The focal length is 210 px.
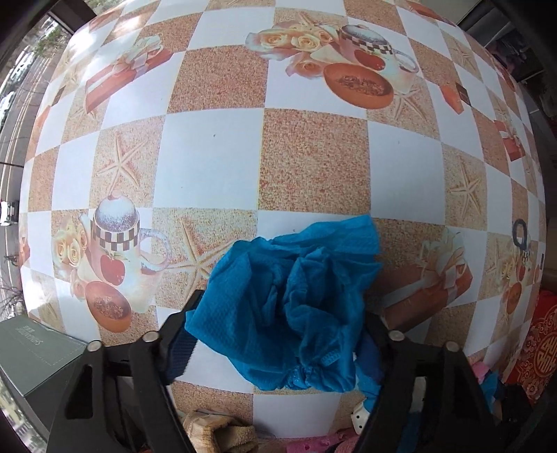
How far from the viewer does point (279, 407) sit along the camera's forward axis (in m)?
0.12

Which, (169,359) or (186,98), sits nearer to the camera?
(169,359)

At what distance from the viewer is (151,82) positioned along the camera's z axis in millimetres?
108

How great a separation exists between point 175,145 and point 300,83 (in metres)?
0.09

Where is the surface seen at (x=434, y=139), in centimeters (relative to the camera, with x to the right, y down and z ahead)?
(11.9, -7.2, 11.1)

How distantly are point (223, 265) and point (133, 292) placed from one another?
8.7cm

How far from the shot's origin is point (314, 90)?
0.11 meters

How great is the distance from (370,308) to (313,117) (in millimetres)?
121

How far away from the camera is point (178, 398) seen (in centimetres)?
12.3

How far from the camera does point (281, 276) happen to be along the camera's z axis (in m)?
0.08

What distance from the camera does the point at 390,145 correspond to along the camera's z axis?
0.11 metres

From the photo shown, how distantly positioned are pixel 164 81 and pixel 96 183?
0.09m

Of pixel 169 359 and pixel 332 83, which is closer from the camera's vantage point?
pixel 169 359

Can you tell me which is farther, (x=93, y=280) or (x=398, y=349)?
(x=93, y=280)

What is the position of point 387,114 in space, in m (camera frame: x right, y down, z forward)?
(0.077, -0.082, 0.111)

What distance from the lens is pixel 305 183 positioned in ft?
0.37

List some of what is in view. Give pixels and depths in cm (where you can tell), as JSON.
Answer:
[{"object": "grey-green cardboard box", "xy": [38, 352]}, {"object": "crumpled blue nonwoven cloth", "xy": [292, 296], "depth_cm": 7.6}]

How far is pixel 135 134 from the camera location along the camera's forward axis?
111 millimetres
